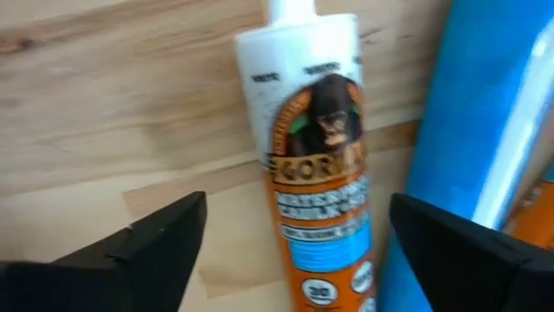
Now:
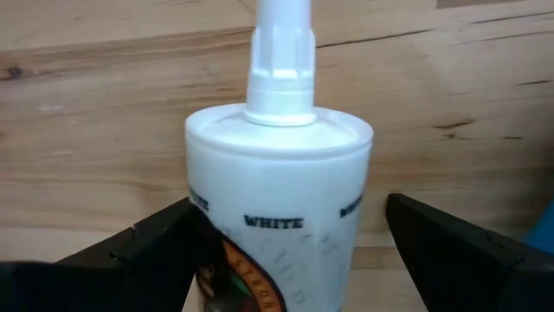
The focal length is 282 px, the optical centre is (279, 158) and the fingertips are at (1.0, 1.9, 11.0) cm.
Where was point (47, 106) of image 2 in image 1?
[58, 68]
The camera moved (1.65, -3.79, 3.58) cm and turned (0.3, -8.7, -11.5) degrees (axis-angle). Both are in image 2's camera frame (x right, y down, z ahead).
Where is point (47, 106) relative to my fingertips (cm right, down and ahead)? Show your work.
Match in image 1: (58, 68)
Lens distortion: small
Corrected for the turn = (58, 68) rotated by (-0.3, 8.7, 11.5) degrees = (140, 44)
Disparity in x = 140 - 47 = 93 px
Pixels from centre = 140 - 279 = -139 px
Depth = (focal length * move right - pixels from centre * move ahead) / disparity = (282 * 1.65 - (-139) * 3.58) / 93 = (465.3 - (-497.62)) / 93 = 962.92 / 93 = 10.4 cm
Right of the camera ~ -8.7 cm
Down from the camera ~ -2.0 cm
From the fingertips = (right, down, depth) - fingertips = (-8.7, -2.0, 10.4) - (1.0, 1.9, 11.0) = (-9.7, -3.9, -0.6) cm
Would closing now pinch that exact spot? no
